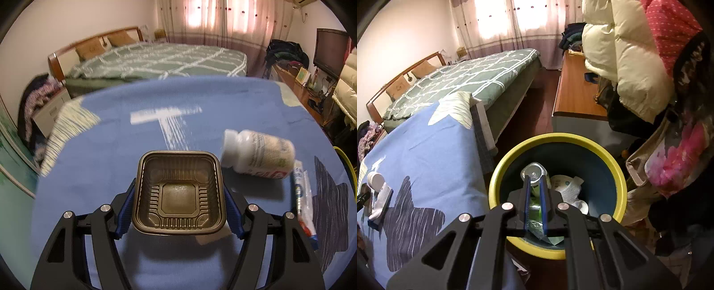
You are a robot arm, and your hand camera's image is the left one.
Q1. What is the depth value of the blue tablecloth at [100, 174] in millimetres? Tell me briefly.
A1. Close to 149 mm.

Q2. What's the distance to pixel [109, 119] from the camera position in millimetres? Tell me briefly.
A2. 213 mm, roughly.

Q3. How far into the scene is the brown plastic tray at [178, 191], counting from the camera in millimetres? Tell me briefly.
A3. Depth: 108 mm.

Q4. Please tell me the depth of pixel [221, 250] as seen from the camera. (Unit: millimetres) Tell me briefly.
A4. Close to 94 mm.

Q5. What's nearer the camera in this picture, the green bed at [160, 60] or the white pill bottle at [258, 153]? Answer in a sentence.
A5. It looks like the white pill bottle is nearer.

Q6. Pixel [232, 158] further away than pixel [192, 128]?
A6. no

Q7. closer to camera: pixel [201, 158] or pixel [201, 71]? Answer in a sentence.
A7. Pixel [201, 158] is nearer.

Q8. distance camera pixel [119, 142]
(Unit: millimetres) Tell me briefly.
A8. Depth: 180 mm.

